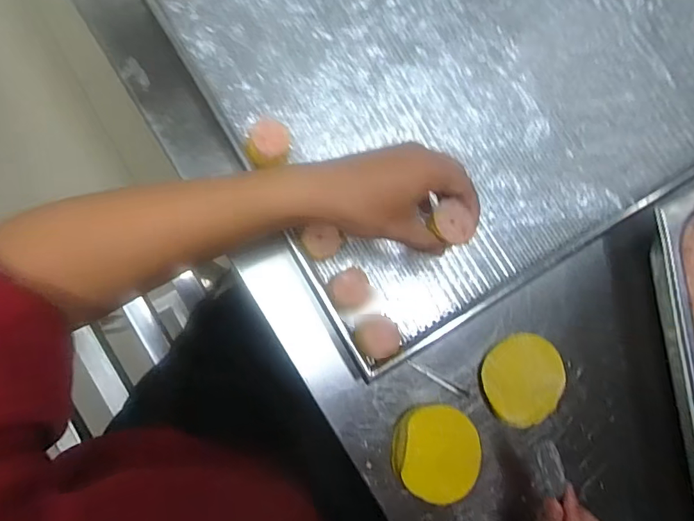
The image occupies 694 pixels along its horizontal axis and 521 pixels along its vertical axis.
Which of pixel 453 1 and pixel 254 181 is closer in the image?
pixel 254 181

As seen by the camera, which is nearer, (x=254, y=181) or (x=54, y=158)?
(x=254, y=181)

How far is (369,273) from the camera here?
45.4 cm

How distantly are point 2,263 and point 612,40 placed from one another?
22.33 inches

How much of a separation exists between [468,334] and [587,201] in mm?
169

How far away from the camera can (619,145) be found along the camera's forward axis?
483 millimetres

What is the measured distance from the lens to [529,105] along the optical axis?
1.548 ft

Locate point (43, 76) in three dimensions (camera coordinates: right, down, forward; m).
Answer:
(-0.981, -0.594, 1.540)

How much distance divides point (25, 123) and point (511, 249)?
1.738 meters

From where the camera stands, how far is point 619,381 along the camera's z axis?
0.475m

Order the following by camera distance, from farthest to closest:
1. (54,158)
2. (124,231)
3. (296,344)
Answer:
(54,158) > (296,344) > (124,231)

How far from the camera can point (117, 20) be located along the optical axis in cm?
45.2

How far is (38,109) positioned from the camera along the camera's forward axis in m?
1.565

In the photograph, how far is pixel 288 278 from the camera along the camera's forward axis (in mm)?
467

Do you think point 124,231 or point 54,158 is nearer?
point 124,231

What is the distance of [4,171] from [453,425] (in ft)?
6.075

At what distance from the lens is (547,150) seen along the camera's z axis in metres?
0.473

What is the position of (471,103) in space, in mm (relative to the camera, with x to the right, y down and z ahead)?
(124, -155, 470)

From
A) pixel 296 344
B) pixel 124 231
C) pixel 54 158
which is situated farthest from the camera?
pixel 54 158

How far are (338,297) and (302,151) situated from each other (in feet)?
0.473

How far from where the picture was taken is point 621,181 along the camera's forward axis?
46.8 centimetres

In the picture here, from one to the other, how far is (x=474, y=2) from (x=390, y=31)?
0.298 feet

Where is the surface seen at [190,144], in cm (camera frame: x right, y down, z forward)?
(-14.7, -10.8, 44.6)
